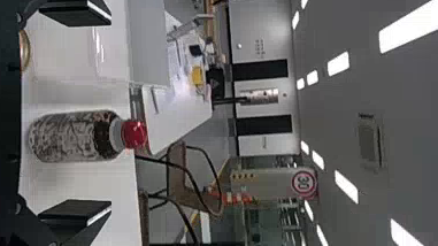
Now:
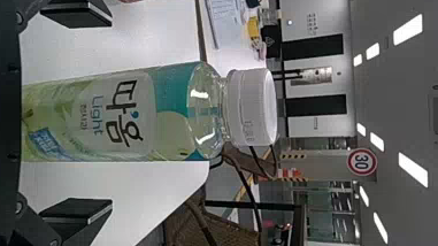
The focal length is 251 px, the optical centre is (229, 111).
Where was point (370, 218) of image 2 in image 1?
[314, 232]
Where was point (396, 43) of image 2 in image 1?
[330, 73]
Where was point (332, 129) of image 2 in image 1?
[280, 147]
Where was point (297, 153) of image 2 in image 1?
[246, 173]
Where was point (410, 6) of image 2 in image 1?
[340, 44]
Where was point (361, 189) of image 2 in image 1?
[306, 203]
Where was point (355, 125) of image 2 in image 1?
[300, 144]
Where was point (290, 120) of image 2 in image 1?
[240, 139]
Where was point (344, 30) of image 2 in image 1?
[288, 56]
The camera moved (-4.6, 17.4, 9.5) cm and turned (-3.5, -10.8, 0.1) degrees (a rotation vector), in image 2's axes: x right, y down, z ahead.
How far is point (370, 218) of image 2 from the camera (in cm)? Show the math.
Same point in image 1: (314, 232)
Lens distortion: small
With the camera's turn undone = (314, 232) rotated by (3.5, 10.8, -0.1) degrees = (368, 223)
Parallax in y = 223 - 218 = 5 px, too small to triangulate
Estimated depth ~ 759.1 cm
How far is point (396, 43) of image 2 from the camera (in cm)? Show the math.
Same point in image 1: (330, 73)
Lens distortion: small
With the camera's turn undone = (330, 73) rotated by (3.5, 10.8, -0.1) degrees = (392, 52)
Parallax in y = 52 - 43 = 9 px, too small to triangulate
Estimated depth ~ 477.4 cm
